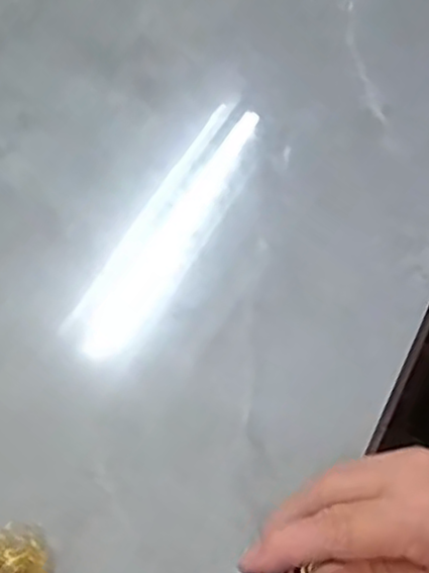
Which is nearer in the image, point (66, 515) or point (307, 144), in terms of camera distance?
point (66, 515)

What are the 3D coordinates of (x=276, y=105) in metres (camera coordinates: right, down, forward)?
(0.044, -0.126, 0.505)

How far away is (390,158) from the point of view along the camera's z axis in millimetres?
490

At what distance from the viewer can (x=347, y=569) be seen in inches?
11.44

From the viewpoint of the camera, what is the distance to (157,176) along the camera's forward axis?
49.3cm

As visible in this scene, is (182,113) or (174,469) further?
(182,113)

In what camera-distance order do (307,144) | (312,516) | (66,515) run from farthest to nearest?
(307,144)
(66,515)
(312,516)

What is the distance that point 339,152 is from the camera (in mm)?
493

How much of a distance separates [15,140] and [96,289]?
142 millimetres

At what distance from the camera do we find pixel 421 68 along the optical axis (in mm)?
532

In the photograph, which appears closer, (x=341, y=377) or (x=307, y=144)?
(x=341, y=377)

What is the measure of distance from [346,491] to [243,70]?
33.7 centimetres

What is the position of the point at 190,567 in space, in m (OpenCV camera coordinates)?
(-0.011, 0.137, 0.357)

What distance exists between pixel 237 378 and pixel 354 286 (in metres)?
0.095

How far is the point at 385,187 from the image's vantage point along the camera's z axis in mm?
480

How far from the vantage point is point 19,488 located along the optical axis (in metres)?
0.384

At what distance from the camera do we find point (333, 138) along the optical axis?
0.498 m

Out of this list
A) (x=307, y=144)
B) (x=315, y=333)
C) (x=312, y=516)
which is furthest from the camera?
(x=307, y=144)

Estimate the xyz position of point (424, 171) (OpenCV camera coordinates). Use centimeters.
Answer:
(14.3, -7.8, 48.6)

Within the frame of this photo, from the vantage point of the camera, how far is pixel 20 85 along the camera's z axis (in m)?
0.548

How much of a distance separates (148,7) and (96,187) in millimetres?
186

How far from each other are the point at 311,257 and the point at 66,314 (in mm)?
153

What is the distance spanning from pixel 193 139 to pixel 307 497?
0.278 metres
